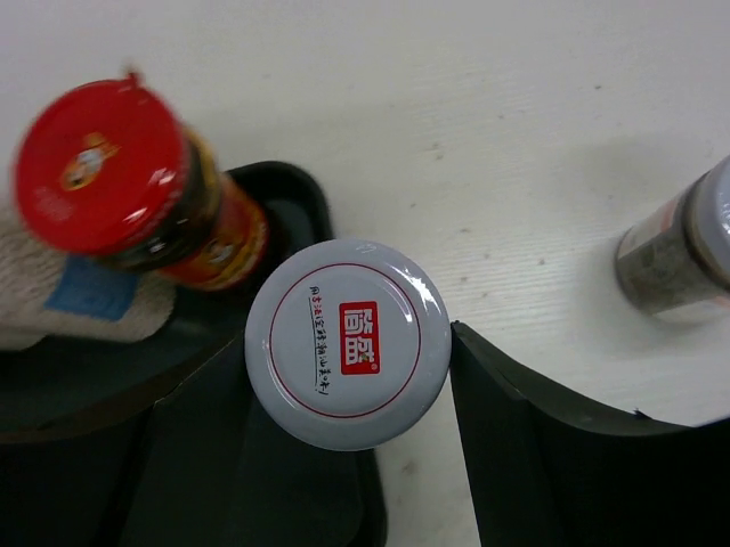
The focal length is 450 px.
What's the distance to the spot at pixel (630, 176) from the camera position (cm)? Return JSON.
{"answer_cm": 26.2}
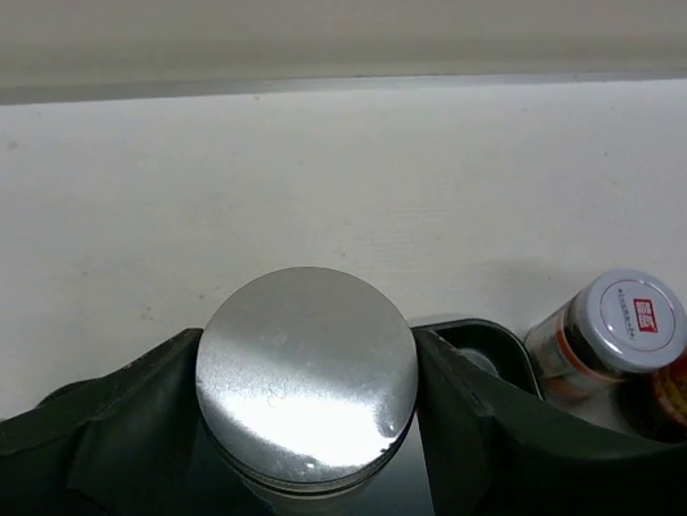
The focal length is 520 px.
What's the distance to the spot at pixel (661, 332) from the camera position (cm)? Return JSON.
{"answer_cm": 30.2}
